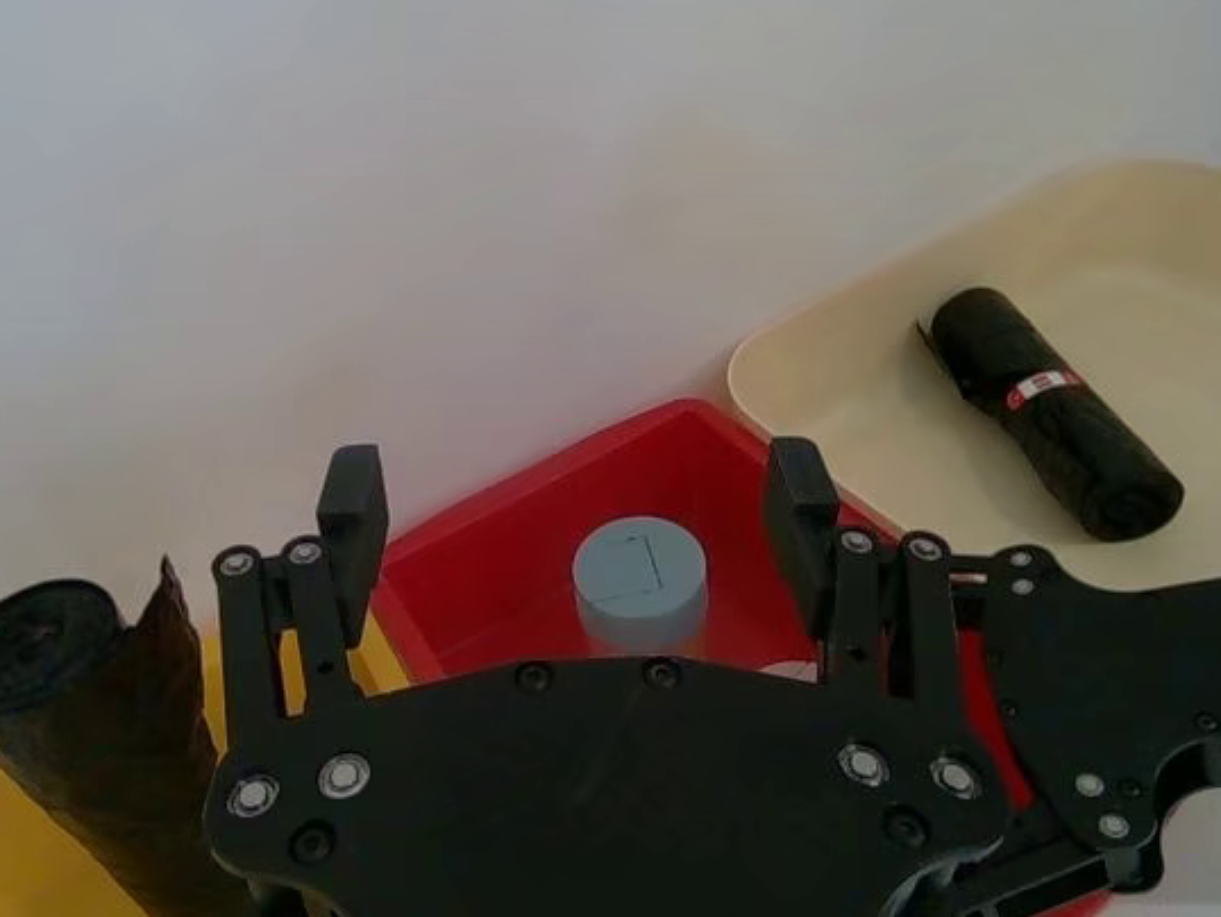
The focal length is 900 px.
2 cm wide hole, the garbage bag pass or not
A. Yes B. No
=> B
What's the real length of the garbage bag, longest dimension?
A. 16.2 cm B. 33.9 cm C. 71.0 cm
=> A
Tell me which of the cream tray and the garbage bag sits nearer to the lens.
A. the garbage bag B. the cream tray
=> A
